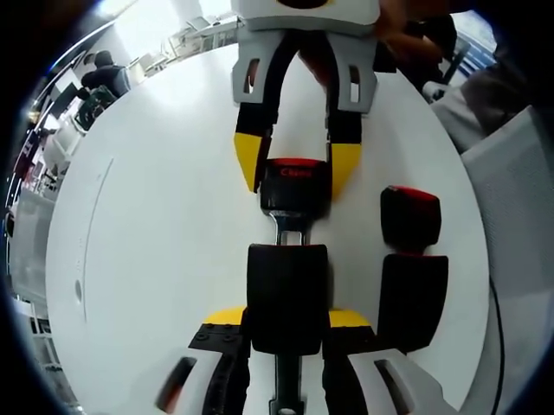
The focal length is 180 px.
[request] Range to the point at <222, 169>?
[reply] Maybe 16.9 centimeters.
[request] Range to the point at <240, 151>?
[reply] Maybe 12.3 centimeters.
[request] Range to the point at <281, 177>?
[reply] Maybe 13.0 centimeters.
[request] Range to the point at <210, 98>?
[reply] Maybe 21.8 centimeters.
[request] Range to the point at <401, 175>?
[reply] Maybe 15.1 centimeters.
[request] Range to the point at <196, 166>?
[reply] Maybe 17.4 centimeters.
